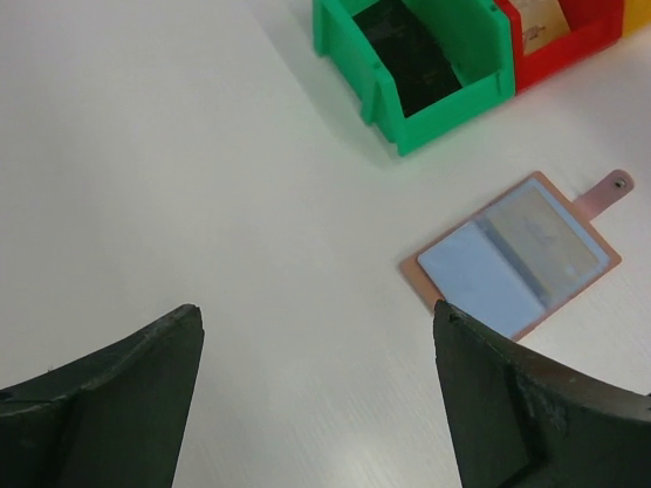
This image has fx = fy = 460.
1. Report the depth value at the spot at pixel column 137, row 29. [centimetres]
46.0 centimetres
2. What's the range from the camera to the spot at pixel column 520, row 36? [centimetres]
38.1 centimetres
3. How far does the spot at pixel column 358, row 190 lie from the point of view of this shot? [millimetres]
407 millimetres
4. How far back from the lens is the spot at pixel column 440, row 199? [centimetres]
40.5 centimetres
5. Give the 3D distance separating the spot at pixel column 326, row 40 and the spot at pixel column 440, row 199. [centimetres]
18.5 centimetres
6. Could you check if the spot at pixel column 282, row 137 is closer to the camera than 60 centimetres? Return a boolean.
True
